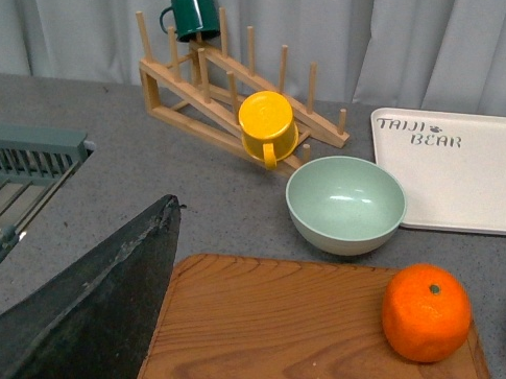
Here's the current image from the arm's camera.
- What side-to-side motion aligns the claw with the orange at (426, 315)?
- right 8.2 centimeters
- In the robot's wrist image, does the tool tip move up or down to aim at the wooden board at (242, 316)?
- down
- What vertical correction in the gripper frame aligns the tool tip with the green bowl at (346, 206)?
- down 26.8 centimeters
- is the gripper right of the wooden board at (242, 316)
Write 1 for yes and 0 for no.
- 1
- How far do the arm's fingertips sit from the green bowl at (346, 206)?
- roughly 42.3 centimeters
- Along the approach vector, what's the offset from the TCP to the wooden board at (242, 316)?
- roughly 17.0 centimeters
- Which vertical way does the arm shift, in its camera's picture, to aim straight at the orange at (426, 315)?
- down
